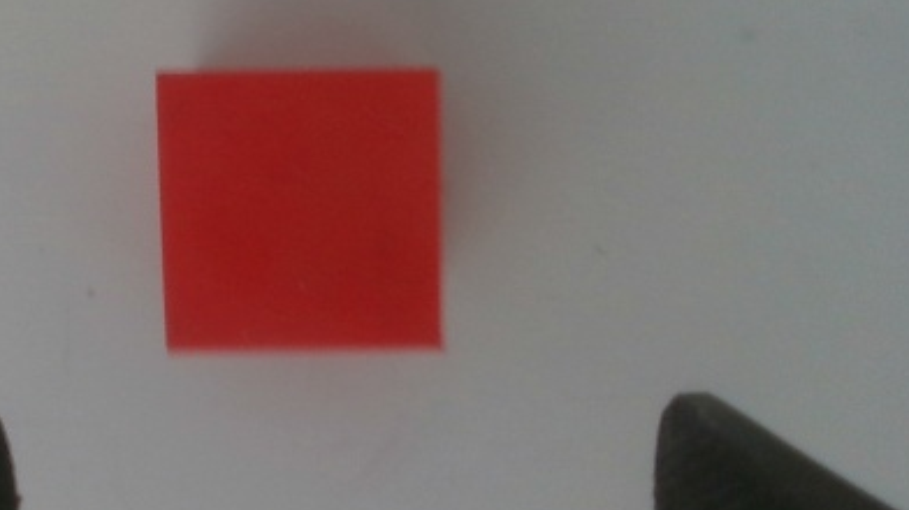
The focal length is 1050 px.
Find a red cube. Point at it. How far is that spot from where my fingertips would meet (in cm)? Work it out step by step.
Where the fingertips would meet: pixel (355, 477), depth: about 11.9 cm
Red cube: pixel (302, 209), depth: about 17.7 cm
Forward = object depth - fingertip depth = 17.7 - 11.9 = 5.8 cm
Right of the fingertips: about -0.7 cm
Down from the fingertips: about -3.1 cm
Distance = sqrt(forward^2 + right^2 + down^2) = sqrt(5.8^2 + (-0.7)^2 + (-3.1)^2) = 6.6 cm
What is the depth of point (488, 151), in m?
0.23
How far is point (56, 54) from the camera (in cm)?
22.9
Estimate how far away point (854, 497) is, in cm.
9.1
